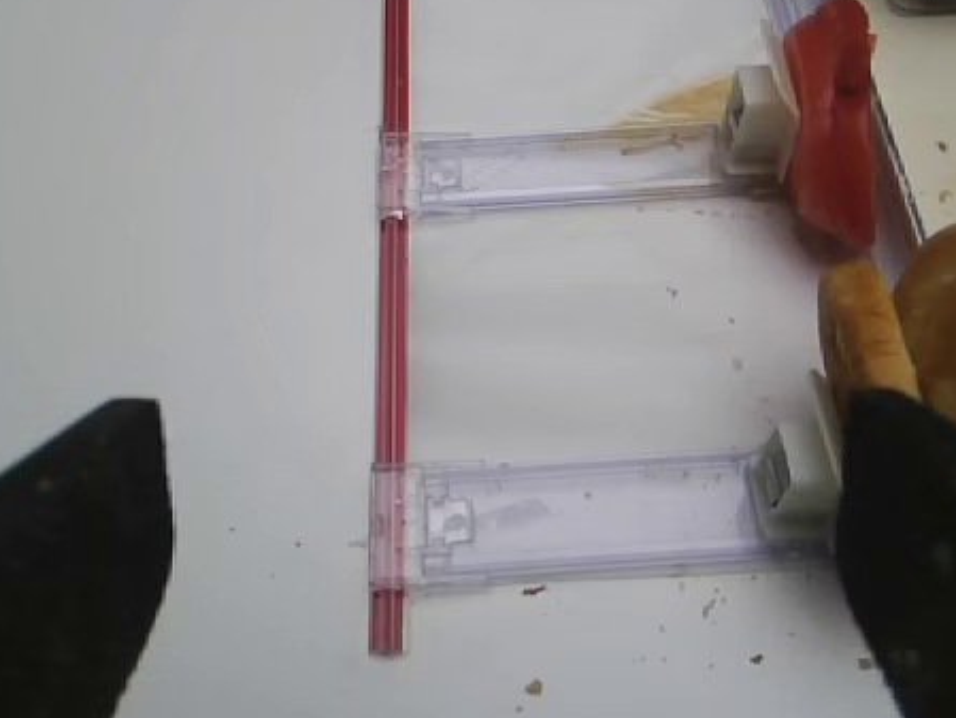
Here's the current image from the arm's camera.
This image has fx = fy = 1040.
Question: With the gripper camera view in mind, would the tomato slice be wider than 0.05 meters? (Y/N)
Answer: N

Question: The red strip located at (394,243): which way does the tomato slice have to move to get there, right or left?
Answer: left

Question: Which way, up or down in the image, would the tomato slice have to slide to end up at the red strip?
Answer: down

